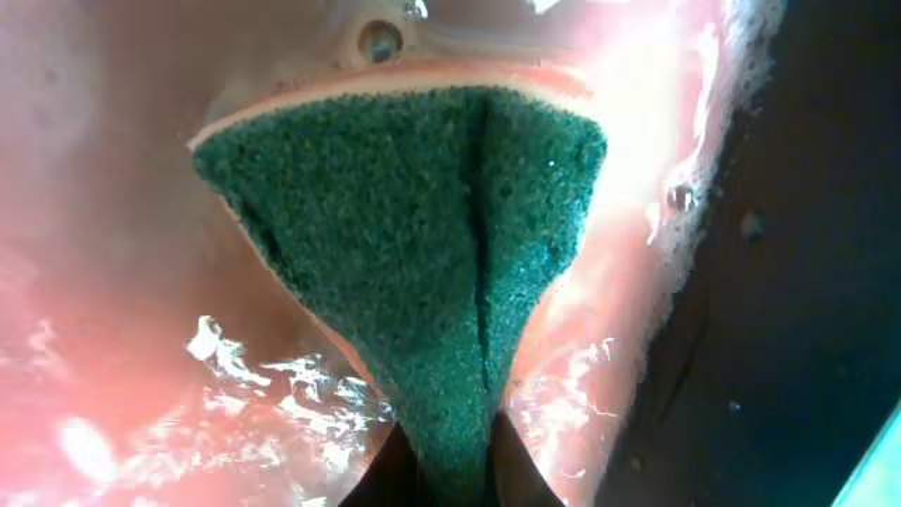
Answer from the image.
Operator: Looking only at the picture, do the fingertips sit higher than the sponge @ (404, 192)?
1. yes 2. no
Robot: 2. no
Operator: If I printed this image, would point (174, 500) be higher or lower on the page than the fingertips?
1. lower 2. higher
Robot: 1. lower
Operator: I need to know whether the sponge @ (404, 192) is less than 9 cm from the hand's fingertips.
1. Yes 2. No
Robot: 1. Yes
